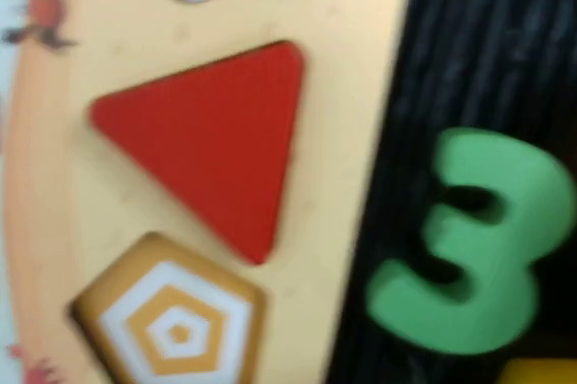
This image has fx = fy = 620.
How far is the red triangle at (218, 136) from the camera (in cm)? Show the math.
True size: about 2.9 cm
Edge pixels: (170, 191), (297, 48)
Apparent size = sqrt((297 - 170)^2 + (191 - 48)^2) = 191 px
Depth = focal length * true size / apparent size = 620 * 2.9 / 191 = 9.4 cm
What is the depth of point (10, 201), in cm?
10.2
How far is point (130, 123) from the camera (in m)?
0.094
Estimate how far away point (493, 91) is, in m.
0.098
